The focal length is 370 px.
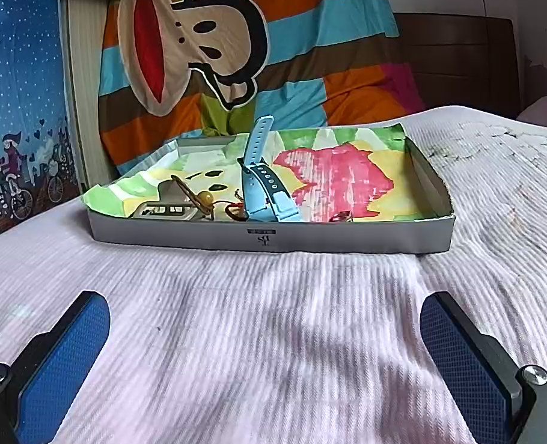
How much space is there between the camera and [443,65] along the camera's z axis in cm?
148.4

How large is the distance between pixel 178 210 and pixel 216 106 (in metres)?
1.149

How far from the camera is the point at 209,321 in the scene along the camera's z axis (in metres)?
0.240

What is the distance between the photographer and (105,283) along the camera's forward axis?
27.3 centimetres

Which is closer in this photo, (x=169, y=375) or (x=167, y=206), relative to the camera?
(x=169, y=375)

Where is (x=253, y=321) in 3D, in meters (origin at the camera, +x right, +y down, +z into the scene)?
(-0.013, 0.066, 0.238)

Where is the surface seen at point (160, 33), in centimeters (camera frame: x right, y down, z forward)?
(-47.9, -79.0, 136.4)

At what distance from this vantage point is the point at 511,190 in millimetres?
329

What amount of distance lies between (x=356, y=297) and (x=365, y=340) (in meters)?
0.041

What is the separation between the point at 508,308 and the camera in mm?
189

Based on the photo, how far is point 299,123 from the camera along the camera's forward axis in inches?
51.52

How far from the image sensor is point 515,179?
13.59 inches

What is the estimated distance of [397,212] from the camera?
36.3cm

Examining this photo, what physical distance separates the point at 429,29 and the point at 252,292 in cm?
169.4

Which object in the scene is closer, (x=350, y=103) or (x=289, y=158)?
(x=289, y=158)

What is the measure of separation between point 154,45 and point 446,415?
158.6 cm

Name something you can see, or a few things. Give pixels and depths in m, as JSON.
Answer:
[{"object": "shallow grey cardboard tray", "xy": [318, 237], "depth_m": 0.300}, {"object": "pink striped bedspread", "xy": [288, 386], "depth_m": 0.189}, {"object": "blue watch strap", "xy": [264, 174], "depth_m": 0.322}]

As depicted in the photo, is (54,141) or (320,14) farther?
(320,14)
